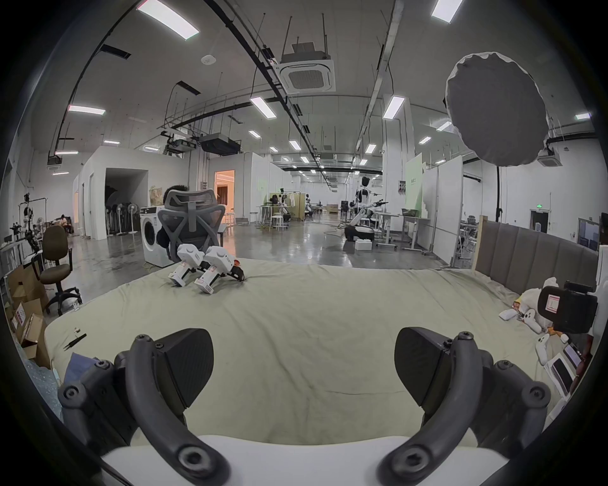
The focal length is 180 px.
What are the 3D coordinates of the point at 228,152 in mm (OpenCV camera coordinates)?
(-3157, -3737, 6381)

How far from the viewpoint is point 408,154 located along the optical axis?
4922 mm

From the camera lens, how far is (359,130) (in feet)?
20.31

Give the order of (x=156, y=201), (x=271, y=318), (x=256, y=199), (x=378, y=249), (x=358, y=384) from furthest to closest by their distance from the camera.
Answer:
(x=256, y=199)
(x=378, y=249)
(x=156, y=201)
(x=271, y=318)
(x=358, y=384)

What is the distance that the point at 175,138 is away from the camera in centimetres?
505.0

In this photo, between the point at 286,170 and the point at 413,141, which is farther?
the point at 286,170

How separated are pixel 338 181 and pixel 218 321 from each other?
7214 mm

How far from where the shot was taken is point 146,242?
192.9 centimetres

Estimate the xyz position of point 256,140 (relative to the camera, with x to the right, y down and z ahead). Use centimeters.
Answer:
(-208.8, -445.9, 676.4)

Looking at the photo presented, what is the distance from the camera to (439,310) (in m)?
0.51

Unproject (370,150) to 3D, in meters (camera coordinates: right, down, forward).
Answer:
(2.653, -3.725, 6.261)

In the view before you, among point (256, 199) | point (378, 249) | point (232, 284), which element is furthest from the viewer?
point (256, 199)

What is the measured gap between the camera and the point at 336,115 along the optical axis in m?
5.64

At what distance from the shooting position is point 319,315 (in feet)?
1.78

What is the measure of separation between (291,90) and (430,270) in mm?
3959

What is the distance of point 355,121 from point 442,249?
5.83 metres

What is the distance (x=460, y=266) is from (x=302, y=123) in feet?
23.75

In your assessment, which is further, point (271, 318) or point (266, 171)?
point (266, 171)

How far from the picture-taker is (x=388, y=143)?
5081 millimetres

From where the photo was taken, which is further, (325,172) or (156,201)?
(325,172)

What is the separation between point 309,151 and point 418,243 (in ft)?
19.33

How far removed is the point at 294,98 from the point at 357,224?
5.07 m

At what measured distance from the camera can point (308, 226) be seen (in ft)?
19.84
